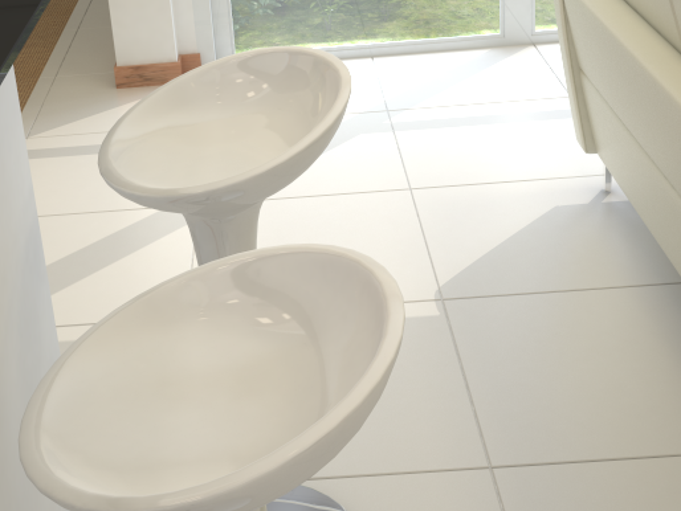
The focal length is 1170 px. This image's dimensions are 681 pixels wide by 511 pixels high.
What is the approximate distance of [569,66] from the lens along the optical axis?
3.54 meters

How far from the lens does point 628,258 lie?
3.42 m

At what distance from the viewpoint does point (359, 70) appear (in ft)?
16.1

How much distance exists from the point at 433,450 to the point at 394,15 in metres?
2.70

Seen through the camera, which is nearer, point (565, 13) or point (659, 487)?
point (659, 487)

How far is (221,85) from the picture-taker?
2152 millimetres

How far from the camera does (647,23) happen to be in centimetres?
294

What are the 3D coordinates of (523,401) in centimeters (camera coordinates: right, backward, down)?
(42, -285, 33)

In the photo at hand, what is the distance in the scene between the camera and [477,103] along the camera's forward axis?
14.8 ft

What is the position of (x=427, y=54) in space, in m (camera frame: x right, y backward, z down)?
(0.38, -5.03, -0.86)

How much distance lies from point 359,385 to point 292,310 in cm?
30

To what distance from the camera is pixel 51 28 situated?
573cm

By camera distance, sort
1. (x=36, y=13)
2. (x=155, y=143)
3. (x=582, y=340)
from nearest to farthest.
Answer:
(x=36, y=13) < (x=155, y=143) < (x=582, y=340)

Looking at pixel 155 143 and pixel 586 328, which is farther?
pixel 586 328

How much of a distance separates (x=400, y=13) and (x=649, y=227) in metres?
2.10

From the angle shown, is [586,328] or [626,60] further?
[586,328]

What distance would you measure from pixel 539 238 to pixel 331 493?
1249 millimetres

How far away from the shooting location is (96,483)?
1244 millimetres

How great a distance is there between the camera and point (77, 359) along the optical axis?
1438 millimetres

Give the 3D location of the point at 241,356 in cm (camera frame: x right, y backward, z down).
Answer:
(-12, -145, 12)

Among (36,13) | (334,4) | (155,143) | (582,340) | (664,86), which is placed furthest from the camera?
(334,4)

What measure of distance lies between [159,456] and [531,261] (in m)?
2.27

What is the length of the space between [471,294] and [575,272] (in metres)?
0.31
